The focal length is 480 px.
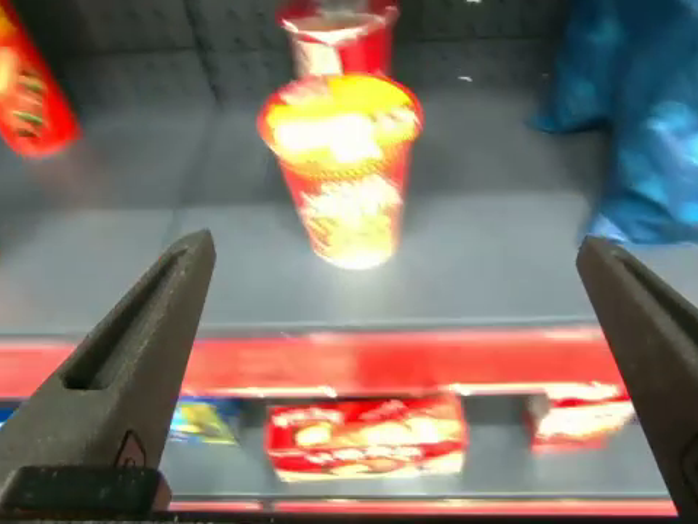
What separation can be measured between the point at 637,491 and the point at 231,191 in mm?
618

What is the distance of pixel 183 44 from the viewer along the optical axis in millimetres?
479

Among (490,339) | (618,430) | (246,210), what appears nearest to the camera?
(490,339)

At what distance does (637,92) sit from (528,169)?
105mm

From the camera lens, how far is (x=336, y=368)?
320mm

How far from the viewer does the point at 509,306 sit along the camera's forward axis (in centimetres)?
31.8

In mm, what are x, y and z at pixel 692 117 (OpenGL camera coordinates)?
(215, 90, -291)

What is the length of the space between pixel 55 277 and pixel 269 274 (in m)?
0.164

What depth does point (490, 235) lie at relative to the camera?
36.1 centimetres

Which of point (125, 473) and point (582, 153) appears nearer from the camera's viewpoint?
point (125, 473)

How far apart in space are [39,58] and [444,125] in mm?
377

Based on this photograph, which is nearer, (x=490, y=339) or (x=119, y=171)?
(x=490, y=339)

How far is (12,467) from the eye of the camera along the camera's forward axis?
6.3cm

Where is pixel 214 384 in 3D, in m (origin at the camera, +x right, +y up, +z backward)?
(-0.092, -0.085, -0.334)

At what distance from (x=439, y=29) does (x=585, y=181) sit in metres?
0.209

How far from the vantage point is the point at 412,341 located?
310 mm

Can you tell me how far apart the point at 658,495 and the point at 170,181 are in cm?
68.1

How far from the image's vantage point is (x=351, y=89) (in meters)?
0.312

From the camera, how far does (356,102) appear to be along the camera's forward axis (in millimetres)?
301

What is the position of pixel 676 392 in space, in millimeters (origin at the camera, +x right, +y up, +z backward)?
(58, -23, -82)

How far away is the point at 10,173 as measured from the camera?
46.3 cm

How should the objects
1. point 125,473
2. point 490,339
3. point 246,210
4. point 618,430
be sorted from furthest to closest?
point 618,430
point 246,210
point 490,339
point 125,473
